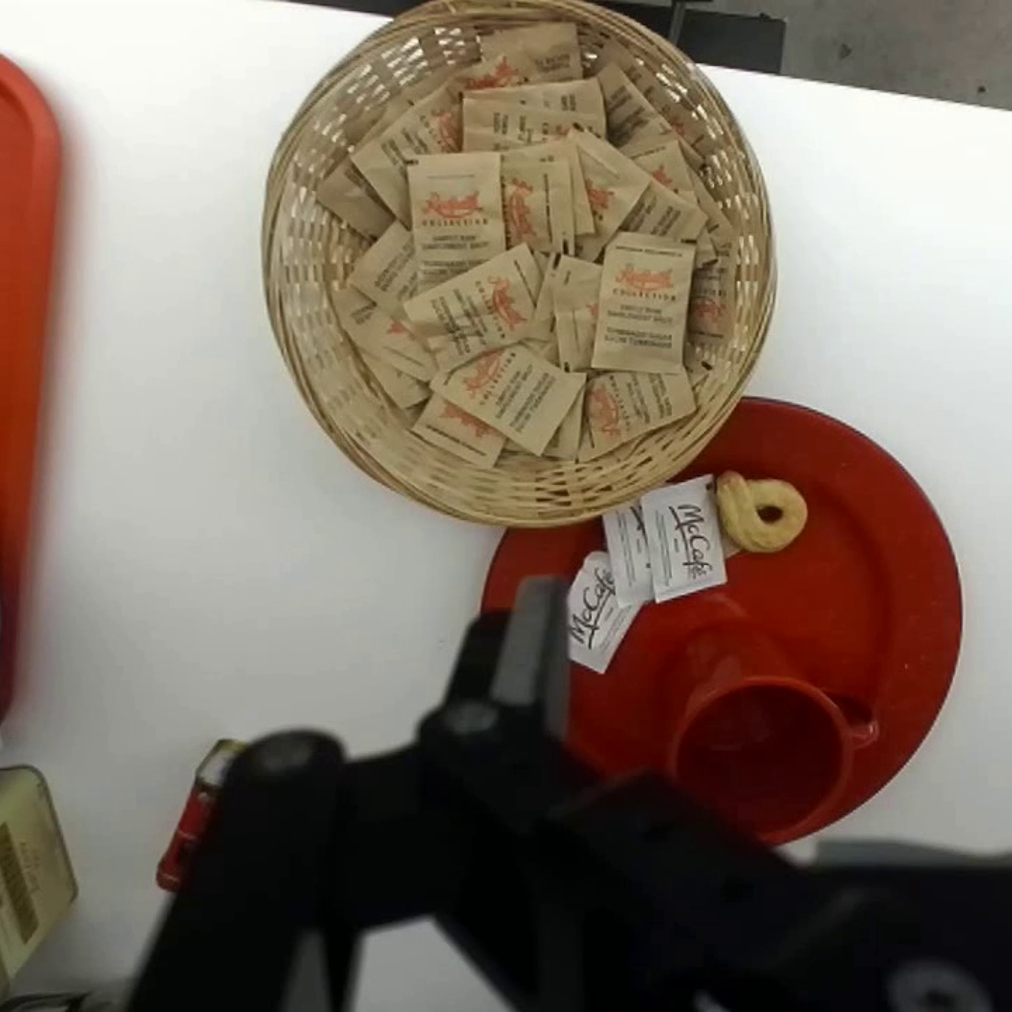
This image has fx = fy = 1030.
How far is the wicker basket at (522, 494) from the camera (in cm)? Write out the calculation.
Physical span: about 20.4 cm
Edges: (264, 263), (773, 263)
Apparent span = 773 - 264 = 509 px
Distance from the camera = focal length * physical span / apparent span = 1030 * 20.4 / 509 = 41.3 cm
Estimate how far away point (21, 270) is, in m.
0.470
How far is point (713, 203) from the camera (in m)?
0.427
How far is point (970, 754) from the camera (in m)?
0.588
